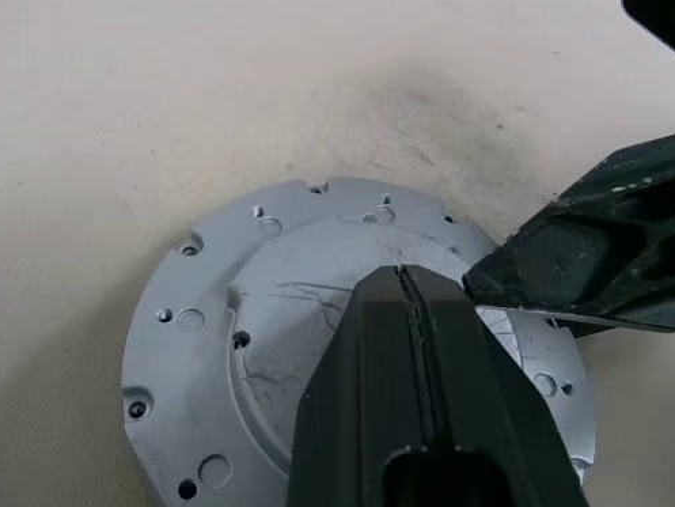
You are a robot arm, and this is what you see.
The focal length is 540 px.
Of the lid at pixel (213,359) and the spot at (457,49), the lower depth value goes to the lid at pixel (213,359).
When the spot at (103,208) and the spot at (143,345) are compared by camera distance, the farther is the spot at (103,208).
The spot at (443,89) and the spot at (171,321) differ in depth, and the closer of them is the spot at (171,321).
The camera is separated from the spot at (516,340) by 10 centimetres.
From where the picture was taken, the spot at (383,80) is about 21 centimetres away.
